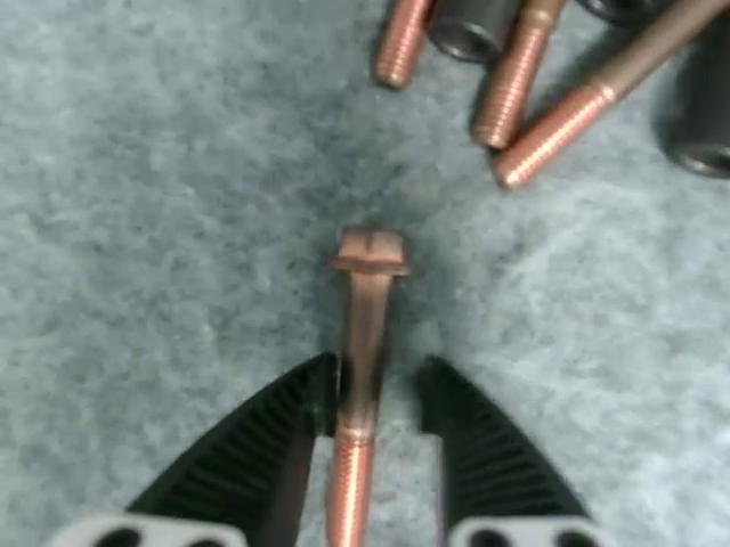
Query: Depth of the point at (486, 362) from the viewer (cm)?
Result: The camera is 12.2 cm from the point at (486, 362).
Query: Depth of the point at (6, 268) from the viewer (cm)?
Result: The camera is 12.3 cm from the point at (6, 268).
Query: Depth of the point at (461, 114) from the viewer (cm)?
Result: The camera is 12.1 cm from the point at (461, 114).
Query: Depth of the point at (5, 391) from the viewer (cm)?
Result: The camera is 12.4 cm from the point at (5, 391).
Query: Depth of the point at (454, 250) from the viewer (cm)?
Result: The camera is 12.2 cm from the point at (454, 250).
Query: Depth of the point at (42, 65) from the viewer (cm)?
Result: The camera is 12.3 cm from the point at (42, 65).
